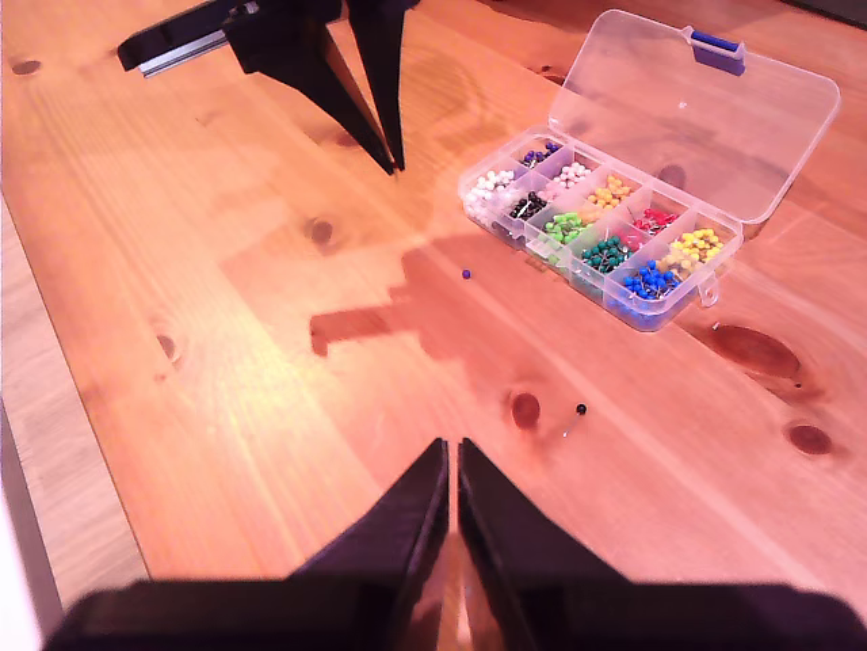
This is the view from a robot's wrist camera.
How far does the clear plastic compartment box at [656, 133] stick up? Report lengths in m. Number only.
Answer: 0.049
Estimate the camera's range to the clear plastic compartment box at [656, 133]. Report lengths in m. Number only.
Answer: 0.339
